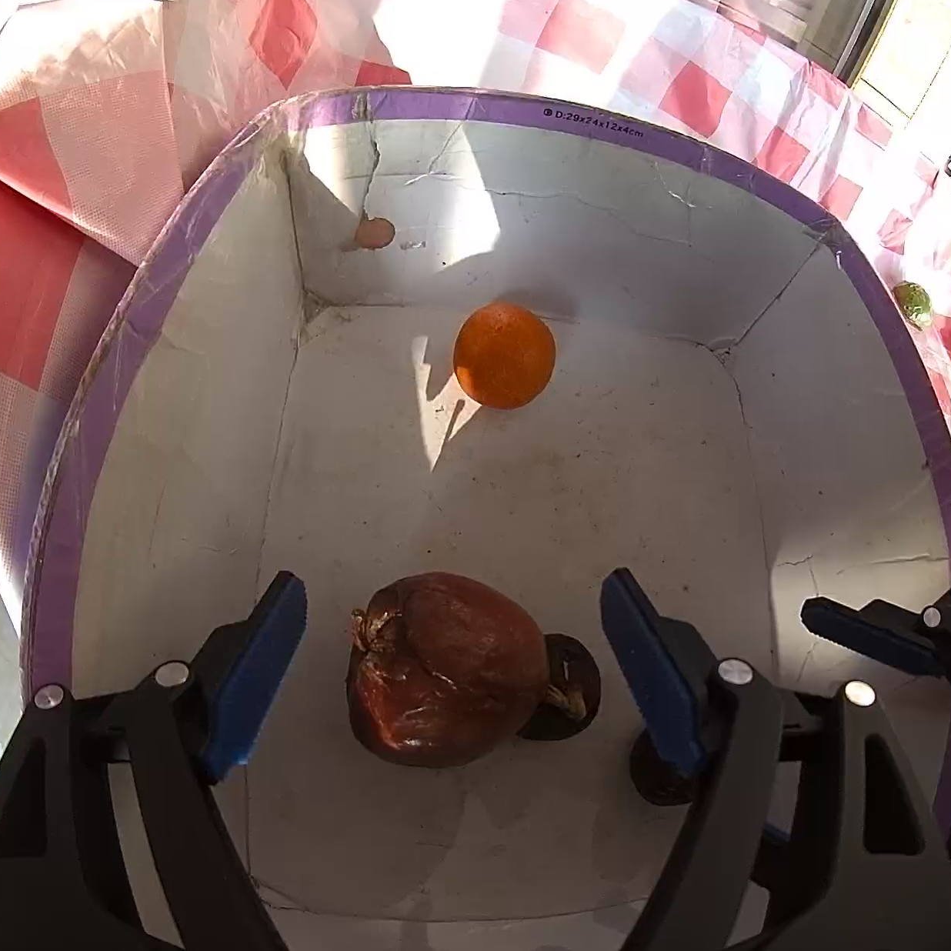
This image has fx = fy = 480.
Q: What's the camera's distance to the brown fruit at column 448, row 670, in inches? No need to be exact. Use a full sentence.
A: In camera coordinates, the brown fruit at column 448, row 670 has a depth of 5 in.
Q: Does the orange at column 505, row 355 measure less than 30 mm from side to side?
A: no
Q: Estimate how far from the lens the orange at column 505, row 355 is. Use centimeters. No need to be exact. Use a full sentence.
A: The distance from the camera to the orange at column 505, row 355 is 19 cm.
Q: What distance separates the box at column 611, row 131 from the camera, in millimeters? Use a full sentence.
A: The distance from the camera to the box at column 611, row 131 is 146 mm.
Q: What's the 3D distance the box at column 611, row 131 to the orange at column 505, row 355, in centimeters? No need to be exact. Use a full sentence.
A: The distance from the box at column 611, row 131 to the orange at column 505, row 355 is 10 cm.
